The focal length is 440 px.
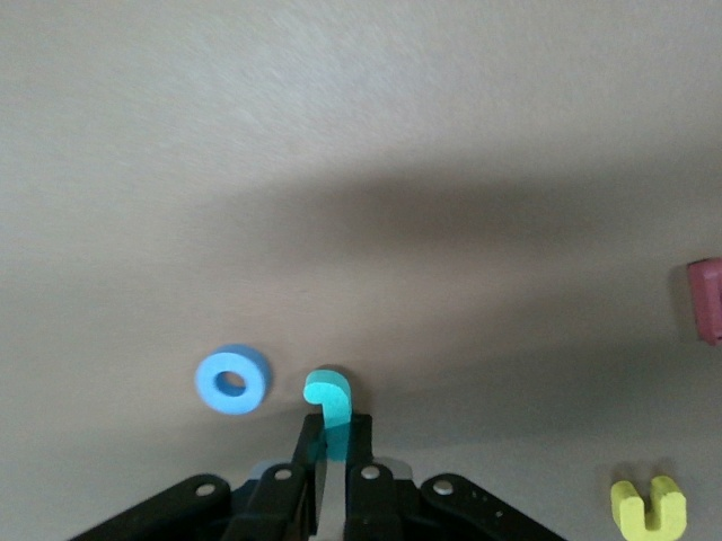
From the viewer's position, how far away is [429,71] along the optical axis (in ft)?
0.419

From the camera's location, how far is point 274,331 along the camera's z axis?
15.5cm

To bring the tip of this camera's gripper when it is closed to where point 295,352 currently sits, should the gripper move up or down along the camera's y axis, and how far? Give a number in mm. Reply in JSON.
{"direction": "up", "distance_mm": 35}

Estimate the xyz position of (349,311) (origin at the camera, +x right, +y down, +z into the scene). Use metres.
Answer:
(-0.005, 0.012, 0.151)

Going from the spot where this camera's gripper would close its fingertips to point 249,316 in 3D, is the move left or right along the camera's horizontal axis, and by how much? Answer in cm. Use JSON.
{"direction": "left", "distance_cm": 3.0}

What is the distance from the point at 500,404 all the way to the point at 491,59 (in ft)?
0.376

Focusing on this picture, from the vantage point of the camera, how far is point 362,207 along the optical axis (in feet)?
0.461

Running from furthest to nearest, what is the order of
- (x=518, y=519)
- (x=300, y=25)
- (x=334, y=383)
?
(x=334, y=383)
(x=300, y=25)
(x=518, y=519)

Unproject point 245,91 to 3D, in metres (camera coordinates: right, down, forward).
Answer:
(-0.036, -0.056, 0.133)

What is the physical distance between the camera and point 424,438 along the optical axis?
163mm

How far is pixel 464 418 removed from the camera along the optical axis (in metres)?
0.160

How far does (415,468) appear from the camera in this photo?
0.549 ft

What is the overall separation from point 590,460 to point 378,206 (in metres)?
0.123

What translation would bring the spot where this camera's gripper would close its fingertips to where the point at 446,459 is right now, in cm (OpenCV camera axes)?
(4.1, 0.8, 0.1)

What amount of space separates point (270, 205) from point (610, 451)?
15.1 centimetres

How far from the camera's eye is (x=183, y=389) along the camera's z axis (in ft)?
0.537

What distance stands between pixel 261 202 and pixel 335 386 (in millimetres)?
67

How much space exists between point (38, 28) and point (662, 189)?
19.6 centimetres

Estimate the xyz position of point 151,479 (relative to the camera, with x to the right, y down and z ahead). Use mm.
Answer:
(-87, 83, 177)

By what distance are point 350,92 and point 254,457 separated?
5.42 inches

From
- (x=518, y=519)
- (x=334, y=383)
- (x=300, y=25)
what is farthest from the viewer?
(x=334, y=383)

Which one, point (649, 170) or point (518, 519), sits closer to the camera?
point (518, 519)

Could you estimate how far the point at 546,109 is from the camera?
129mm

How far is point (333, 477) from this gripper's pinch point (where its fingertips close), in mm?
19

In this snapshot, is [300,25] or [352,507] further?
[300,25]

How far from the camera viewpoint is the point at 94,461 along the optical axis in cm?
17.6

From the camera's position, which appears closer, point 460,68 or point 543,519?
point 460,68
